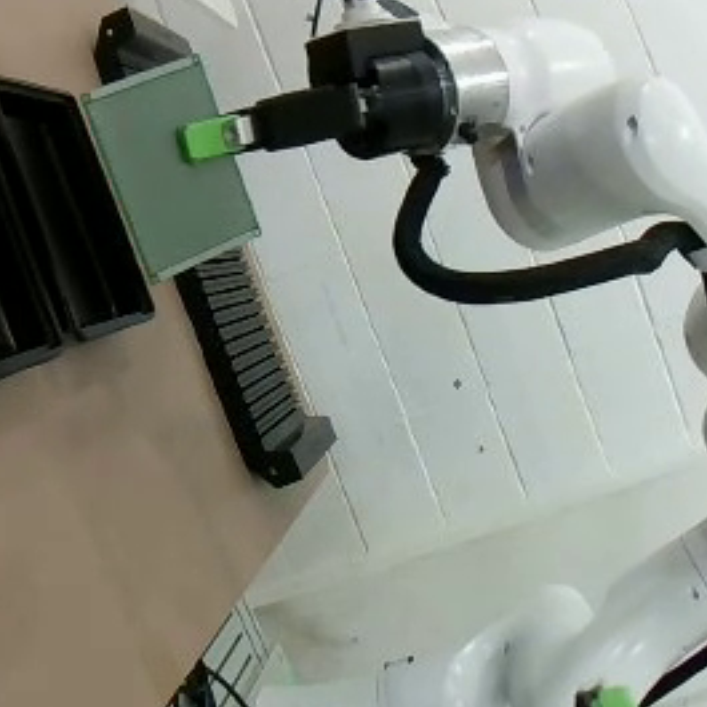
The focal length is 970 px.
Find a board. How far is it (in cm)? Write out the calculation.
Position in the image: (166, 172)
Endpoints: (137, 75), (206, 260)
Apparent size = √((206 − 137)² + (260 − 75)²) = 197 px
True size ≈ 11.9 cm
Distance from the camera = focal length × true size ÷ apparent size = 970 × 11.9 ÷ 197 = 58.6 cm
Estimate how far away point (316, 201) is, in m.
2.063
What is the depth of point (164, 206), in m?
0.552
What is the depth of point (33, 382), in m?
0.570
